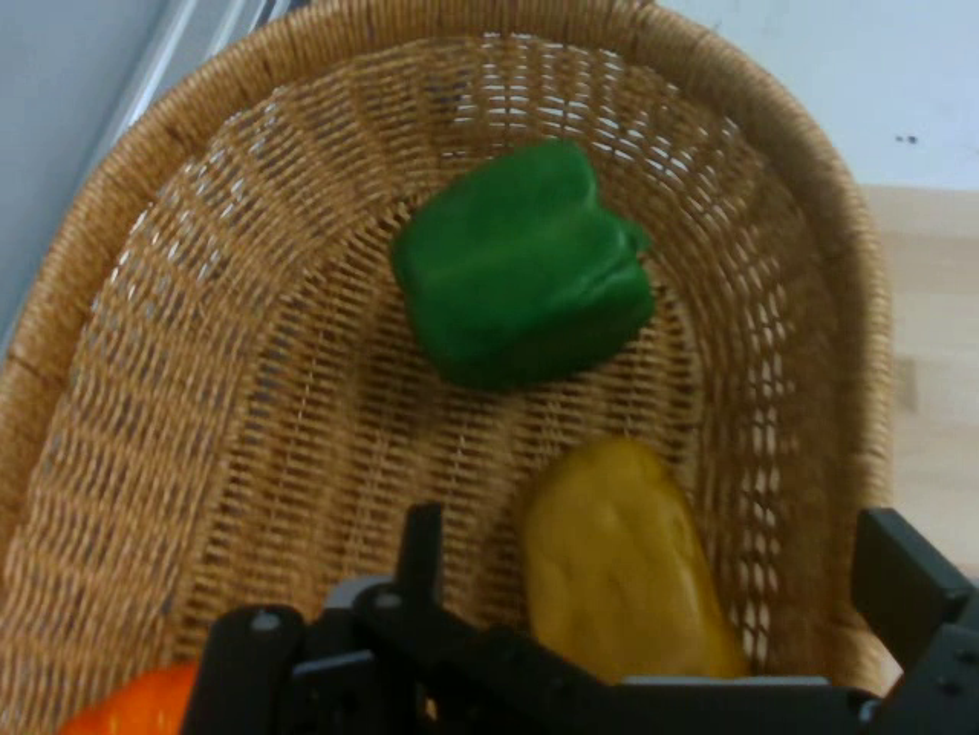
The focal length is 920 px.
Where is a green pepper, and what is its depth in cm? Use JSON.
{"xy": [520, 282], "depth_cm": 29.2}
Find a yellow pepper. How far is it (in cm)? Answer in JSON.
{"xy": [620, 568], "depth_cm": 28.1}
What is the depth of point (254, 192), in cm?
36.7
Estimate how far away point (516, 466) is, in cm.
33.8
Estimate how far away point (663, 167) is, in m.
0.344
